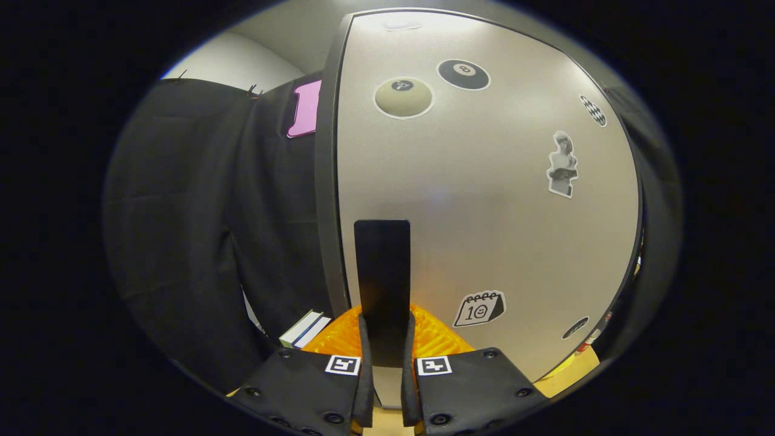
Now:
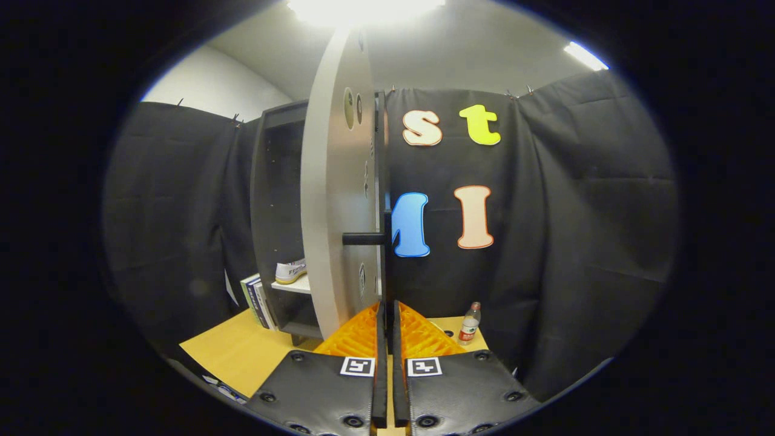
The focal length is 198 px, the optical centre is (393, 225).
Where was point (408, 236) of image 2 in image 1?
hidden
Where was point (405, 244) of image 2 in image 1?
hidden
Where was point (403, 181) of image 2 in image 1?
hidden
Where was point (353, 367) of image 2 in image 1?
on the gripper
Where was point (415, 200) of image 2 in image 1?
hidden
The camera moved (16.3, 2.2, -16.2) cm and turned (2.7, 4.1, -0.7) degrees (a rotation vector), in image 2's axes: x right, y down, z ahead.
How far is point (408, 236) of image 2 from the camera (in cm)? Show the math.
Match in image 1: hidden, so can't triangulate
Estimated depth: about 38.5 cm
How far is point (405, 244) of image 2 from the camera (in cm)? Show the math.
Match in image 1: hidden, so can't triangulate
Estimated depth: about 38.6 cm
